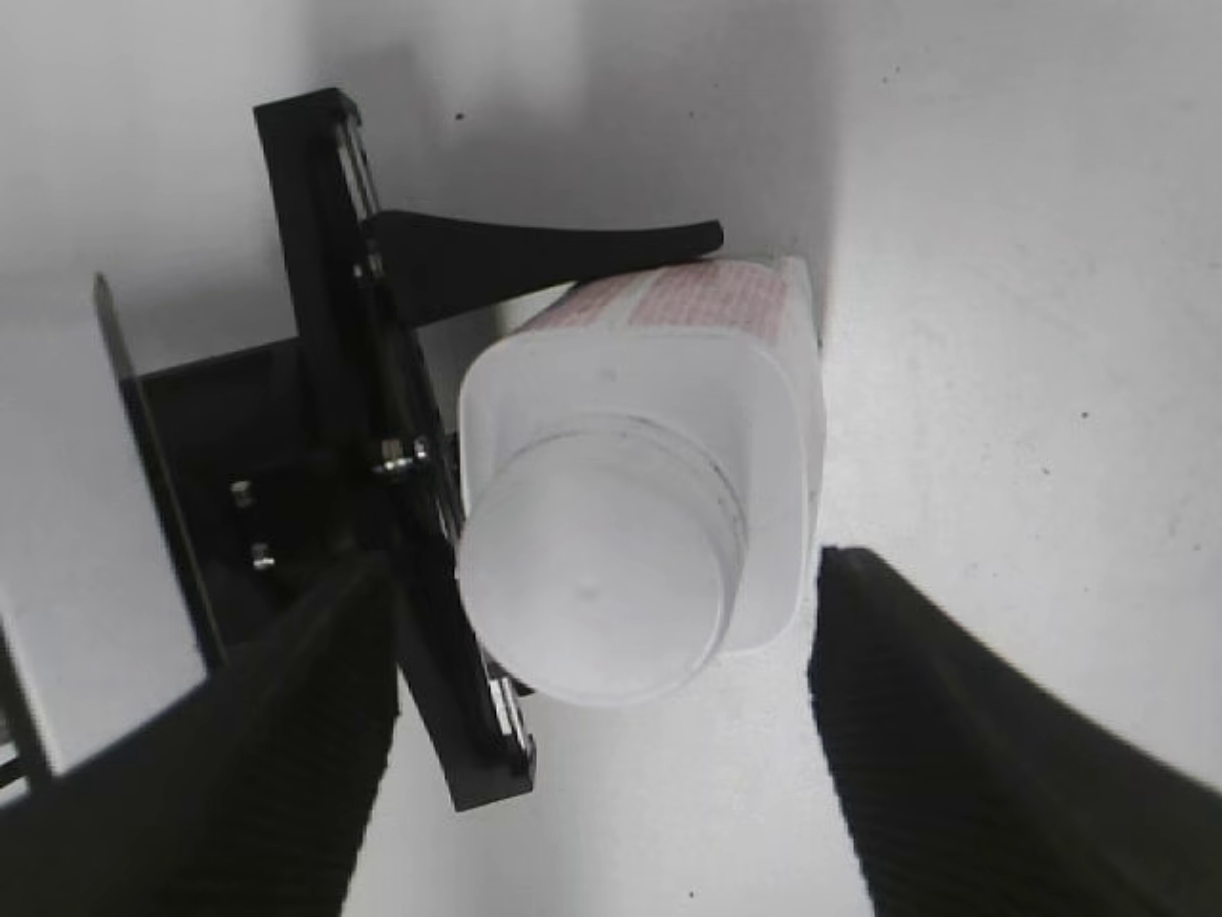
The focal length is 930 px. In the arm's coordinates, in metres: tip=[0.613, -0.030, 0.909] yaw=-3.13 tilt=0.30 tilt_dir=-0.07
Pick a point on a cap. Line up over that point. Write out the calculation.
Cap: pixel (598, 560)
Where the gripper would land: (617, 597)
Error right in the picture ≈ -0.003 m
Error up in the picture ≈ 0.005 m
Picture right, in the arm's axes = (cos(yaw), sin(yaw)) = (cos(-3.13), sin(-3.13)) = (-1.000, -0.012)
Picture up, in the arm's axes = (-sin(yaw), cos(yaw)) = (0.012, -1.000)
Move = error right · picture right + error up · picture up = -0.003 · (-1.000, -0.012) + 0.005 · (0.012, -1.000) = (0.003, -0.005) m
Target = tip + move = (0.613, -0.030) + (0.003, -0.005) = (0.616, -0.035) m
Length of the move = √(0.003² + (-0.005)²) = 0.006 m
Already lined up (within 0.02 m)? 0.006 < 0.02, so yes
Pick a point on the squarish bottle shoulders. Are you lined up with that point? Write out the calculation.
Squarish bottle shoulders: pixel (772, 411)
Where the gripper would land: (617, 597)
Error right in the picture ≈ 0.015 m
Error up in the picture ≈ 0.017 m
Picture right, in the arm's axes = (cos(yaw), sin(yaw)) = (cos(-3.13), sin(-3.13)) = (-1.000, -0.012)
Picture up, in the arm's axes = (-sin(yaw), cos(yaw)) = (0.012, -1.000)
Move = error right · picture right + error up · picture up = 0.015 · (-1.000, -0.012) + 0.017 · (0.012, -1.000) = (-0.015, -0.017) m
Target = tip + move = (0.613, -0.030) + (-0.015, -0.017) = (0.598, -0.047) m
Length of the move = √((-0.015)² + (-0.017)²) = 0.023 m
Lined up (within 0.02 m)? 0.023 ≥ 0.02, so no
